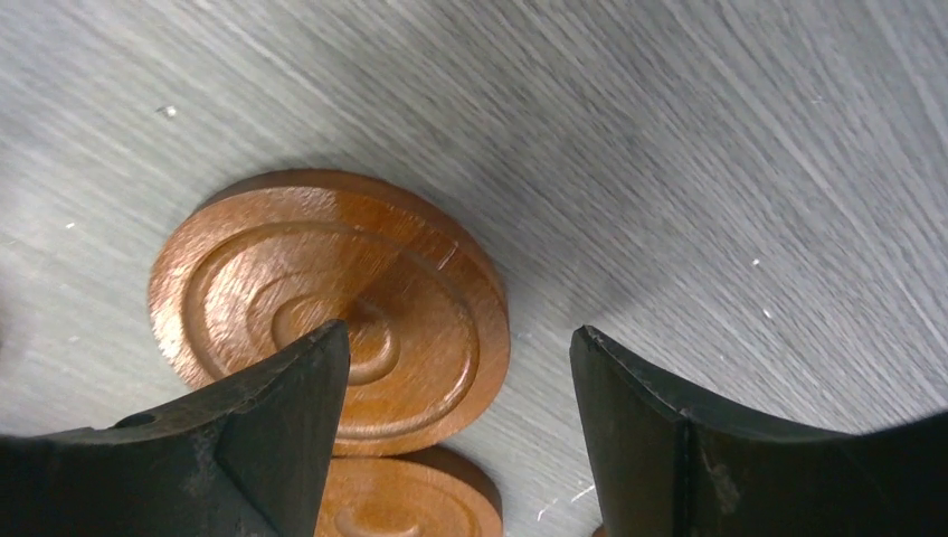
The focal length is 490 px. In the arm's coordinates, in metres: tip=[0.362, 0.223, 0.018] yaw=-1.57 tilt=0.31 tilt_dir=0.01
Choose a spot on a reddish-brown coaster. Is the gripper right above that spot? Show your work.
Reddish-brown coaster: pixel (314, 246)
Spot straight below the gripper: (458, 333)
Offset right in the picture ≈ -0.040 m
Offset up in the picture ≈ 0.030 m
Picture right, in the arm's axes = (cos(yaw), sin(yaw)) = (cos(-1.57), sin(-1.57)) = (0.001, -1.000)
Picture up, in the arm's axes = (-sin(yaw), cos(yaw)) = (1.000, 0.001)
Move = offset right · picture right + offset up · picture up = -0.040 · (0.001, -1.000) + 0.030 · (1.000, 0.001) = (0.030, 0.040) m
New position = tip + move = (0.362, 0.223) + (0.030, 0.040) = (0.392, 0.263) m
Length of the move = √(0.030² + 0.040²) = 0.050 m
Lined up (within 0.02 m)? 0.050 ≥ 0.02, so no
